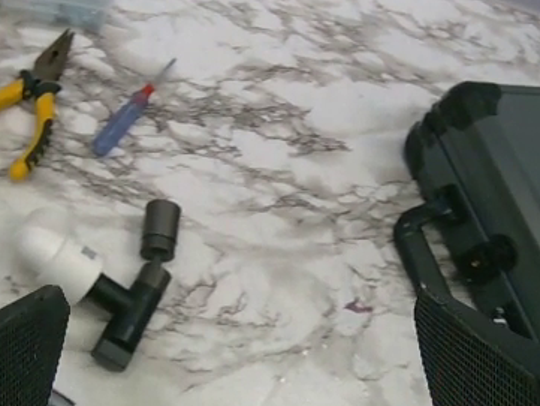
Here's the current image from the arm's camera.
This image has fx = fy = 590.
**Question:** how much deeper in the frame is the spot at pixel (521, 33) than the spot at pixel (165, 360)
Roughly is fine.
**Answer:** By about 463 mm.

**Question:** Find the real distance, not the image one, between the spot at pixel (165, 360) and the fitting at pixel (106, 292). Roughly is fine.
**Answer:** Roughly 64 mm in a straight line.

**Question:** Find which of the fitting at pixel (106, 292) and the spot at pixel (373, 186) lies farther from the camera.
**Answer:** It would be the spot at pixel (373, 186).

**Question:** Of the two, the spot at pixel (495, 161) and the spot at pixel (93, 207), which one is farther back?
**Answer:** The spot at pixel (495, 161), I'd say.

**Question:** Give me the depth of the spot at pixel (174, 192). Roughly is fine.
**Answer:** Its depth is about 479 mm.

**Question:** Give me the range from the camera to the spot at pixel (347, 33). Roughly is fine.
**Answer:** Maybe 691 mm.

